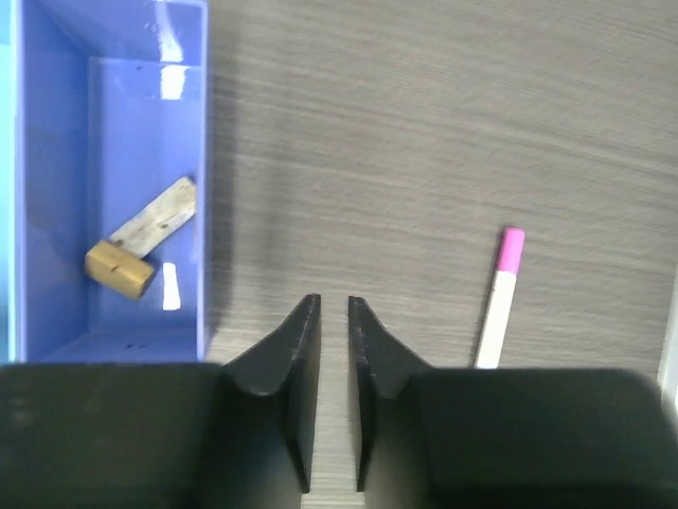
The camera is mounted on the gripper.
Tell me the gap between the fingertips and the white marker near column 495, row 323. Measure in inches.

Approximately 7.0in.

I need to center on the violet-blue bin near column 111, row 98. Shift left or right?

From what I can see, left.

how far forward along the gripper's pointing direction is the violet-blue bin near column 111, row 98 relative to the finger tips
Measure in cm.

Roughly 13.9cm ahead of the tips.

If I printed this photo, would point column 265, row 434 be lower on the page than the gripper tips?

Yes.

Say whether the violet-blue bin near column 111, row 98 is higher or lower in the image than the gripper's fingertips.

The violet-blue bin near column 111, row 98 is higher in the image.

